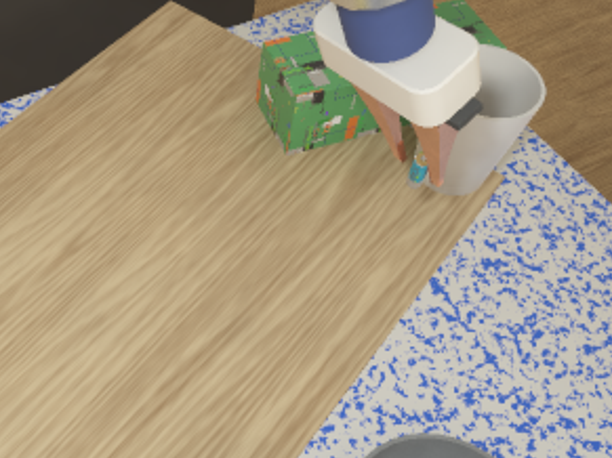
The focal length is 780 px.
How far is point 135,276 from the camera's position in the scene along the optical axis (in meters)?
0.584

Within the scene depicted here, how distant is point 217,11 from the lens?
1080 mm

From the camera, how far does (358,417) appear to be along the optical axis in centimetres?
54.8

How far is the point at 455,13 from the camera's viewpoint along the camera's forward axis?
2.324ft

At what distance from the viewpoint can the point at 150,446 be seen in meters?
0.509

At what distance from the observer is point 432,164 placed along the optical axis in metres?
0.489

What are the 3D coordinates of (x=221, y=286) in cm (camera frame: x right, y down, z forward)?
(-6.4, 4.4, 59.0)

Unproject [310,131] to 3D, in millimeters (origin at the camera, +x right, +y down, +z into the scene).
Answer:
(3, -83, 664)

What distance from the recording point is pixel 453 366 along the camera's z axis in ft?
1.912

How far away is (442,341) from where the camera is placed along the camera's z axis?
0.594 m

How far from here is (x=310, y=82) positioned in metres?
0.633
